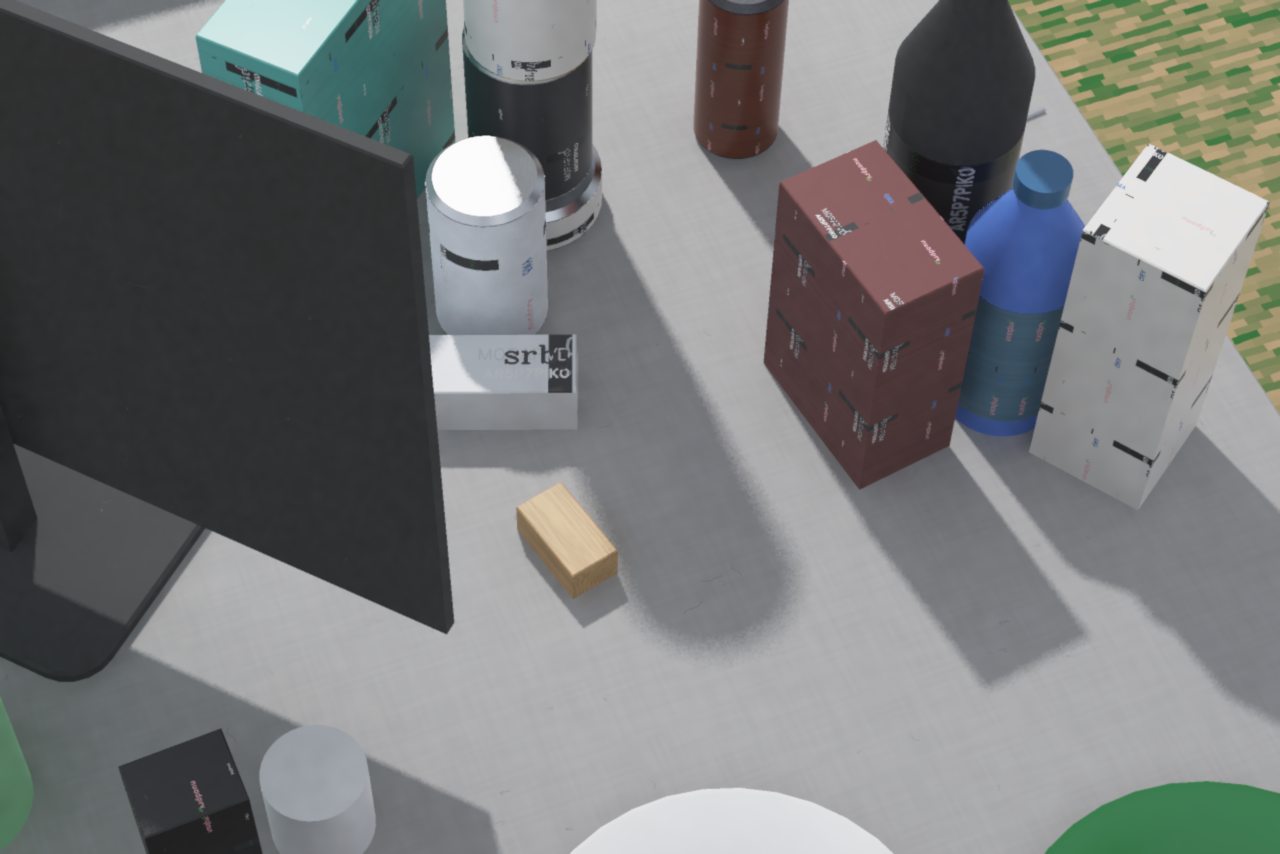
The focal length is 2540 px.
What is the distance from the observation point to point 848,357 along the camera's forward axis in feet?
4.486

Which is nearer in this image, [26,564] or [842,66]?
[26,564]

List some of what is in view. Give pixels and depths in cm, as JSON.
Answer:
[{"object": "block", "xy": [567, 540], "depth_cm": 138.2}, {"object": "cylinder", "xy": [318, 792], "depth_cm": 125.5}]

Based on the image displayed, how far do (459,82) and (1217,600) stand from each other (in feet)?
1.891

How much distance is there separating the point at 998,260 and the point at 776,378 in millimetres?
180

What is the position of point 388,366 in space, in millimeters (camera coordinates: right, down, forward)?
(-110, -27, 1111)

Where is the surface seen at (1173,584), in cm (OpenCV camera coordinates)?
(29.4, 8.7, 139.9)

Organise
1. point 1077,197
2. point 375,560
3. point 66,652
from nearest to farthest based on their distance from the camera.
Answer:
point 375,560, point 66,652, point 1077,197

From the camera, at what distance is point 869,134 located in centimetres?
158.9

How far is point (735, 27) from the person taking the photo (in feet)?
4.849

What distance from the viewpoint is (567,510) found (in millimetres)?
1393

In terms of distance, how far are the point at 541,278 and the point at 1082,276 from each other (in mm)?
320

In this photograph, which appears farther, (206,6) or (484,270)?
(206,6)

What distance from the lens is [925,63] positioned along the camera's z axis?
4.407 ft

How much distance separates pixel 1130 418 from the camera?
1.373m

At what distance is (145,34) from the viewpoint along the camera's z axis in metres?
1.631

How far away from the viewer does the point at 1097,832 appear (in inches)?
50.94

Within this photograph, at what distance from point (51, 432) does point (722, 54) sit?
45.7 cm
